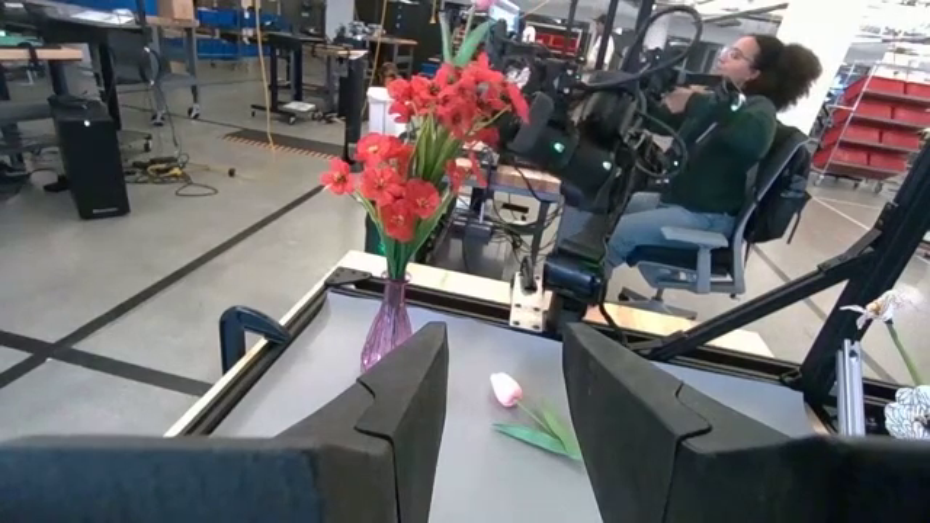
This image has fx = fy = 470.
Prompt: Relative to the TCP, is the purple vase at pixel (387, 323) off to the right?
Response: no

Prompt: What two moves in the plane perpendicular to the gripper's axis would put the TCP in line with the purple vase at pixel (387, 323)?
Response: Move the gripper 10.3 centimetres to the left and 18.9 centimetres down.

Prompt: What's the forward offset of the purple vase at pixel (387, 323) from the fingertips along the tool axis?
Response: 38.4 centimetres or so.

